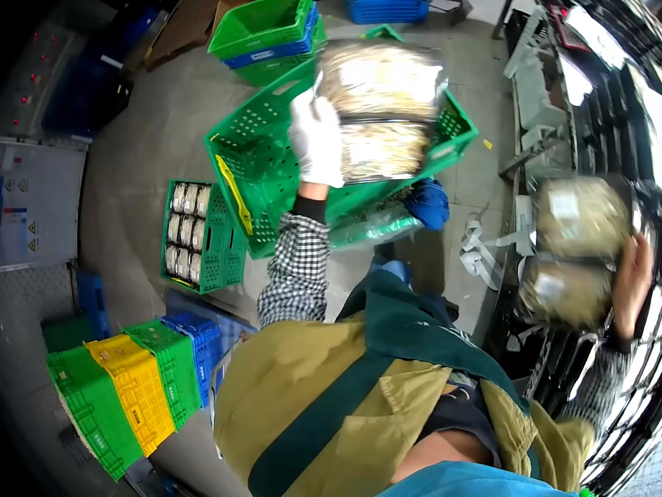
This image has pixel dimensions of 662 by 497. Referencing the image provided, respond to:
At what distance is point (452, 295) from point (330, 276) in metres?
0.719

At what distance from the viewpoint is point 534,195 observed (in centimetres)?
27.0

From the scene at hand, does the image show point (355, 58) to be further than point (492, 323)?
No

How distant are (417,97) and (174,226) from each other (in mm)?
1454

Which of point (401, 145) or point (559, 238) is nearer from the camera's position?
point (559, 238)

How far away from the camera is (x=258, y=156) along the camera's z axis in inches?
31.57

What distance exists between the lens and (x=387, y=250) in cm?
137.9

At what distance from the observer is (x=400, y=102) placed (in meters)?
0.312

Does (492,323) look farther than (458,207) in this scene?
No

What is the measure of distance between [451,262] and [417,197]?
671 millimetres

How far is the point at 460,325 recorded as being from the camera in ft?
4.287

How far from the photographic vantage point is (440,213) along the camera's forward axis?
2.594 feet

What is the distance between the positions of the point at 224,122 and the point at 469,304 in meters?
1.451

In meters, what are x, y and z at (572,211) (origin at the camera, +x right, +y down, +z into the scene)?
(0.323, -0.053, 0.227)

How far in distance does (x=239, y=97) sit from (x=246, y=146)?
1320 mm

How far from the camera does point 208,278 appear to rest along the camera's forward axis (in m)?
1.296

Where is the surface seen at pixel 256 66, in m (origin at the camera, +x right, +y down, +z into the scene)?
(-0.509, -1.151, 1.284)

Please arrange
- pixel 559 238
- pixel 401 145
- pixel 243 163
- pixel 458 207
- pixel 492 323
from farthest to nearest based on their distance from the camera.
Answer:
pixel 458 207 → pixel 492 323 → pixel 243 163 → pixel 401 145 → pixel 559 238

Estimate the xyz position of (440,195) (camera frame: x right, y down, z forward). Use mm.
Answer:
(355, -175, 777)

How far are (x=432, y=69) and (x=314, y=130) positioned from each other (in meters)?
0.196

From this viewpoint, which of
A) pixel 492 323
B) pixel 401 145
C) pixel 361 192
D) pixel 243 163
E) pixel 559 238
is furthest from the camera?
pixel 492 323

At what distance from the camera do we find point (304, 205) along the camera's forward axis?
13.98 inches

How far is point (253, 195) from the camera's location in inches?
30.34
